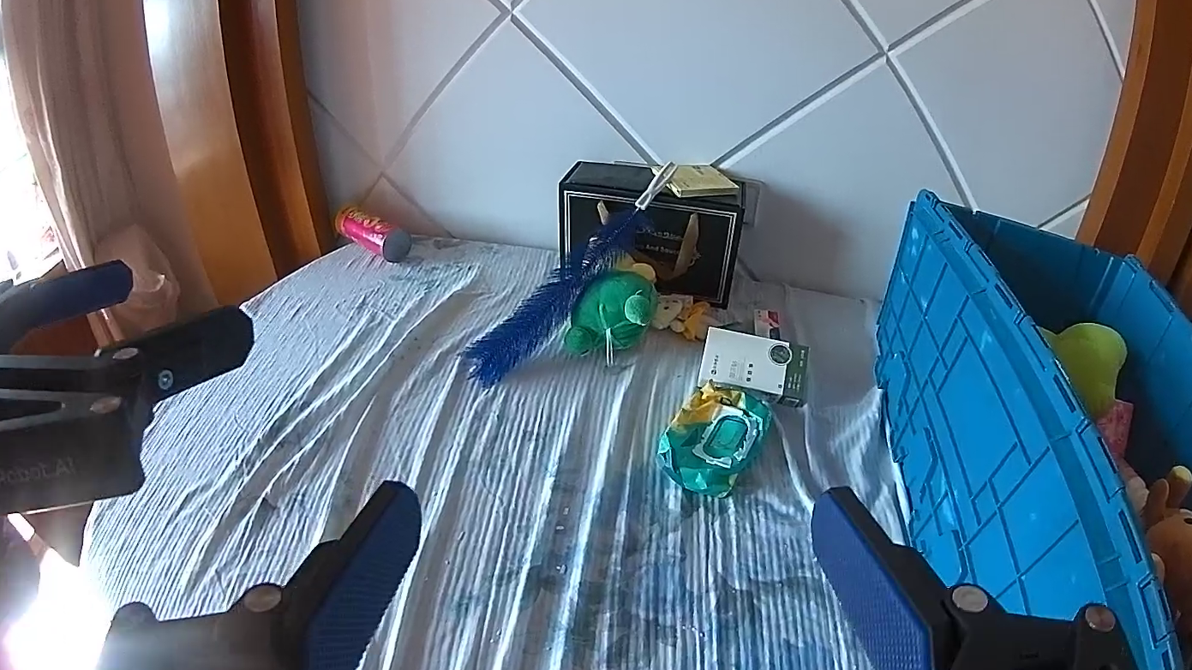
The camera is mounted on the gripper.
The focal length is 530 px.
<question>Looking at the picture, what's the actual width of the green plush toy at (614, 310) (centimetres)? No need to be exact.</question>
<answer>approximately 10 cm</answer>
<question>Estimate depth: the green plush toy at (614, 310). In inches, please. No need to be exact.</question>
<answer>approximately 27 in</answer>
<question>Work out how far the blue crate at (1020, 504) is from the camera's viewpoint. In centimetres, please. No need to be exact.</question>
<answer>approximately 27 cm</answer>
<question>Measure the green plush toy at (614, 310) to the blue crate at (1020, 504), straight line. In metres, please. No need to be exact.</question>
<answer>approximately 0.53 m</answer>
